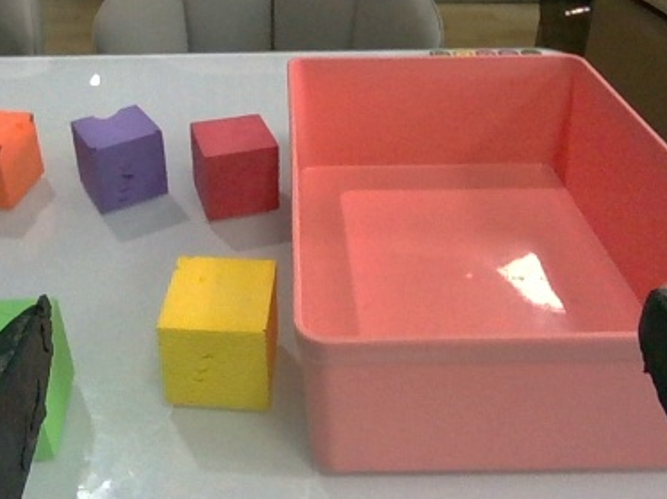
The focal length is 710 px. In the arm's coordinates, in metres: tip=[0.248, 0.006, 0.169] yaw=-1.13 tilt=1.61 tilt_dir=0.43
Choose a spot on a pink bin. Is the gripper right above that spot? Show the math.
Pink bin: pixel (491, 396)
Going straight down, the gripper lands: below the image
Error right in the image ≈ 0.094 m
Error up in the image ≈ 0.162 m
Image right, in the arm's axes = (cos(yaw), sin(yaw)) = (cos(-1.13), sin(-1.13)) = (0.427, -0.904)
Image up, in the arm's axes = (-sin(yaw), cos(yaw)) = (0.904, 0.427)
Move = error right · image right + error up · image up = 0.094 · (0.427, -0.904) + 0.162 · (0.904, 0.427) = (0.187, -0.016) m
New position = tip + move = (0.248, 0.006) + (0.187, -0.016) = (0.435, -0.010) m
Length of the move = √(0.187² + (-0.016)²) = 0.188 m
Lined up (within 0.02 m)? 0.188 ≥ 0.02, so no
